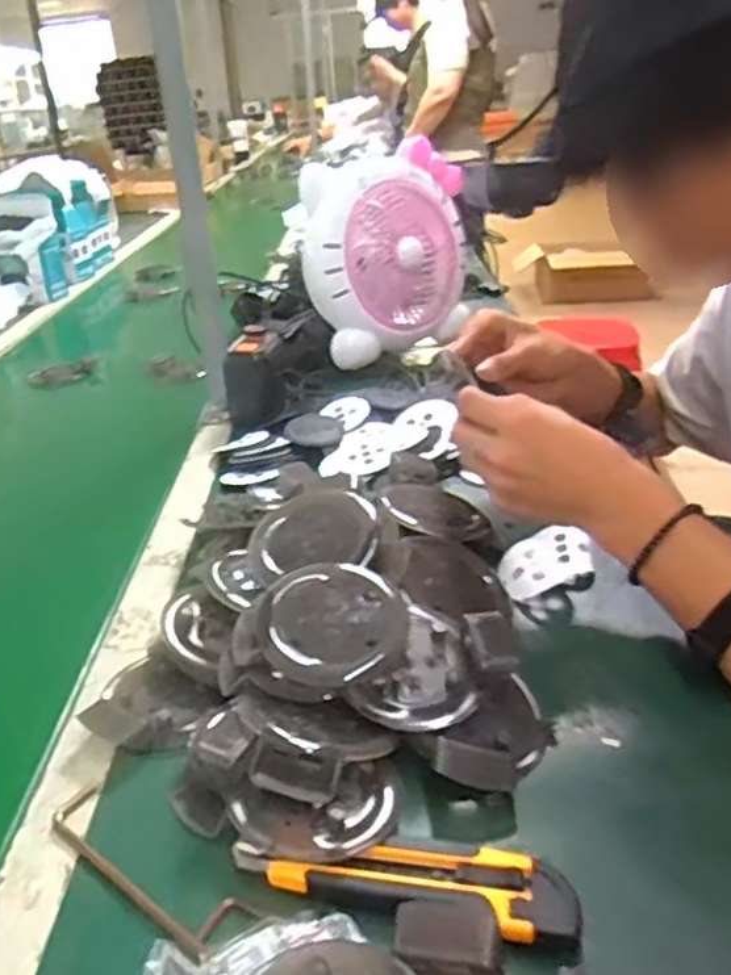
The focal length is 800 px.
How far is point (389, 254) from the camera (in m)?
1.012
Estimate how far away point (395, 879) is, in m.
0.370
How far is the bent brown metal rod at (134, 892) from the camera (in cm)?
40.7
